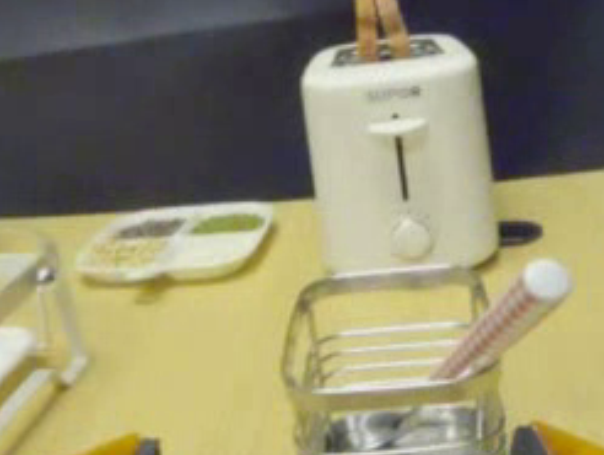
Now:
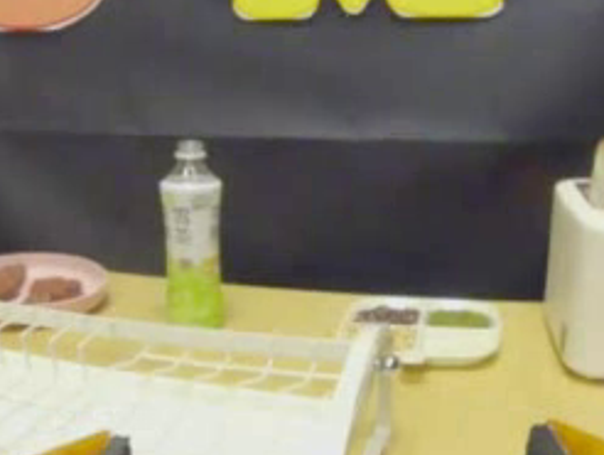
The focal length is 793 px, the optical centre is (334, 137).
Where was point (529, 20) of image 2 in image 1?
out of view
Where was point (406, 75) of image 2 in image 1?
out of view
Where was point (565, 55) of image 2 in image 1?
out of view
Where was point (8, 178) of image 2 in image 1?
out of view
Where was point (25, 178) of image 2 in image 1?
out of view
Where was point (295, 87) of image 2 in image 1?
out of view
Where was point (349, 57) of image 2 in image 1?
out of view
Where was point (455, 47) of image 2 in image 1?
out of view
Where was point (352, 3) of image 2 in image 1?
out of view
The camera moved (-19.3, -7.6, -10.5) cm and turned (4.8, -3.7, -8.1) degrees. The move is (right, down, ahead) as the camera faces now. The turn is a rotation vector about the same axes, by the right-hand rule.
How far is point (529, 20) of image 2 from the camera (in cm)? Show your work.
Same point in image 1: out of view, so can't triangulate
Estimated depth ≈ 95.1 cm
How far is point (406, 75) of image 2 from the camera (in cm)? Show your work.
Same point in image 1: out of view, so can't triangulate
Estimated depth ≈ 97.9 cm
